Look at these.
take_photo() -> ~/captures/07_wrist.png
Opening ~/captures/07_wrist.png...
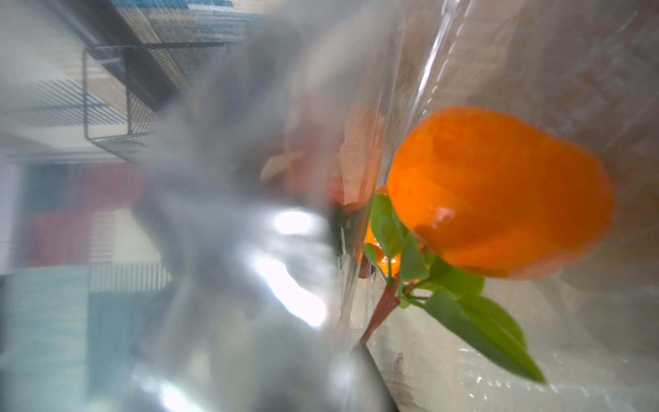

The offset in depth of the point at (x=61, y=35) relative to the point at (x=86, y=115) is -151 mm.
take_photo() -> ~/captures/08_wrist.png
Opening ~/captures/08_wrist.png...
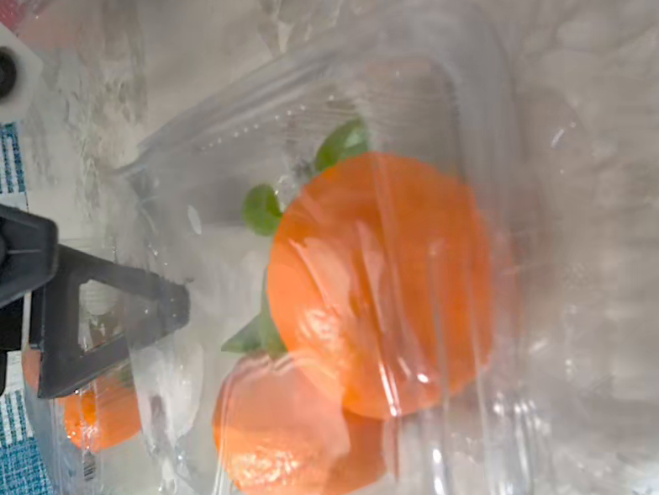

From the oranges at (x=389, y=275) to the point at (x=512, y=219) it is 40 mm.
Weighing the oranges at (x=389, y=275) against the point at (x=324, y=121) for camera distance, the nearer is the oranges at (x=389, y=275).
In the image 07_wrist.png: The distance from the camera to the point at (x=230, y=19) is 354 mm.
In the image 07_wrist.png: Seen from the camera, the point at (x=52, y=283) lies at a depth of 621 mm.
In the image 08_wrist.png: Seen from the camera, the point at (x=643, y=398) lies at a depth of 146 mm.
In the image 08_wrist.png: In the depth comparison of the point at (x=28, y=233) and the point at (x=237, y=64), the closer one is the point at (x=28, y=233).
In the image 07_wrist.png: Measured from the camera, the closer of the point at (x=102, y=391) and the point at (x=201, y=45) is the point at (x=201, y=45).
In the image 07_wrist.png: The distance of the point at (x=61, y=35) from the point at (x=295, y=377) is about 552 mm.
